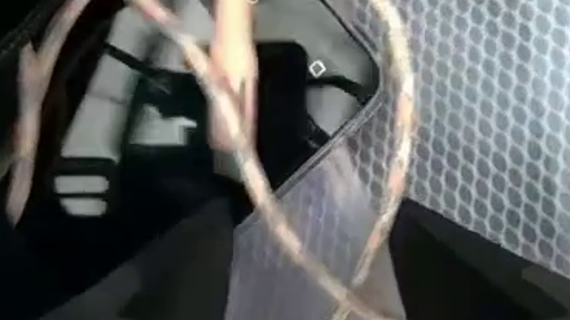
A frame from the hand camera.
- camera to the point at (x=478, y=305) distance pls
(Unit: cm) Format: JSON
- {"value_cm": 7.4}
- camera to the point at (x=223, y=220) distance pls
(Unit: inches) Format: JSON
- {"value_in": 3.7}
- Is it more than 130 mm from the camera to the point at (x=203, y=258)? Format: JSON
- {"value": false}
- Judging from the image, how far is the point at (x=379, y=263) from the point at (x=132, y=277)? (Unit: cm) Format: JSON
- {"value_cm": 6.5}
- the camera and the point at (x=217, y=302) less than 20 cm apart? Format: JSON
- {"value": true}
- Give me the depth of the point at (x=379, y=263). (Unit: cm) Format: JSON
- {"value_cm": 11.7}
